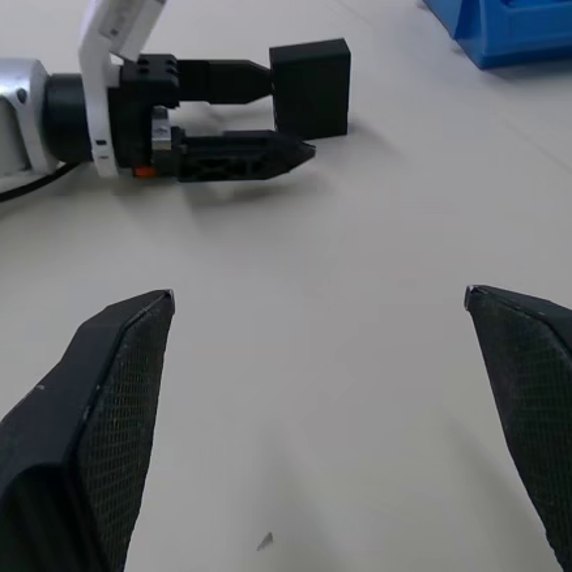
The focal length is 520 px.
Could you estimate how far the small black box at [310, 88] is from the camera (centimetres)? 30.3 cm
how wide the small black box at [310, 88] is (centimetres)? 4.6 cm
